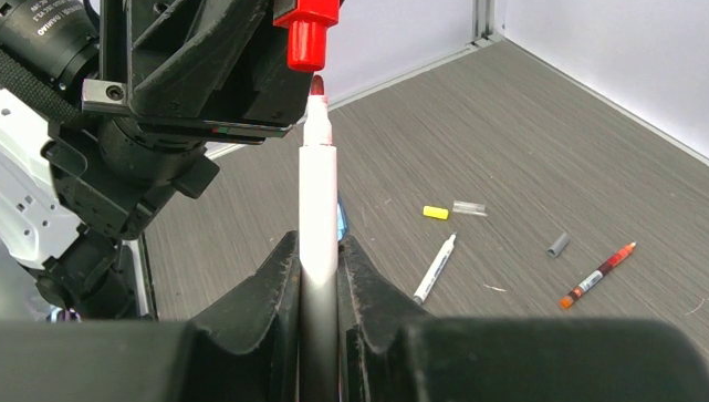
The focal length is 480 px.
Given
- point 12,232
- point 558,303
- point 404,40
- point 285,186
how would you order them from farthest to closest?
1. point 404,40
2. point 285,186
3. point 558,303
4. point 12,232

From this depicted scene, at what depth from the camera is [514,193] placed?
0.639 metres

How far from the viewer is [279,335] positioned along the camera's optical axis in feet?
0.258

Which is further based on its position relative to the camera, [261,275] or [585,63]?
[585,63]

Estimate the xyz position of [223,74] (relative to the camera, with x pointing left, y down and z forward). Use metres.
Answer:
(0.040, -0.039, 0.143)

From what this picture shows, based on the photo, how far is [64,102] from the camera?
0.770 ft

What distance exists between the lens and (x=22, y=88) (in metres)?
0.228

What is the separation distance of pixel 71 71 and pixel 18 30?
0.103ft

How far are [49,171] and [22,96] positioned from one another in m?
0.065

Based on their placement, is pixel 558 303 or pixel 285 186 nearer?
pixel 558 303

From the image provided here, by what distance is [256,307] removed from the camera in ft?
0.287

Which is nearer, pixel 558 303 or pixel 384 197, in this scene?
pixel 558 303

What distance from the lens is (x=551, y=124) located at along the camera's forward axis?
71.6cm

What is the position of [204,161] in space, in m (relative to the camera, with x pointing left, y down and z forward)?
(0.094, -0.025, 0.293)

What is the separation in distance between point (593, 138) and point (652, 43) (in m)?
0.142

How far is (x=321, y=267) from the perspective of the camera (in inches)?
4.33

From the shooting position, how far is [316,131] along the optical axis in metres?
0.111

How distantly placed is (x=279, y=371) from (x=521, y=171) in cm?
63.7

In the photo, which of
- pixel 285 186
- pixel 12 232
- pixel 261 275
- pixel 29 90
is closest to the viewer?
pixel 261 275

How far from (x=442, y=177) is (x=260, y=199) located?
0.874ft

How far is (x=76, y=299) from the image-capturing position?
20.02 inches

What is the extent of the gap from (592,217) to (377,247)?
0.262 m

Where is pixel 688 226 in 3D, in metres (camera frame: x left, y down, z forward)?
(-0.381, 0.029, 0.565)
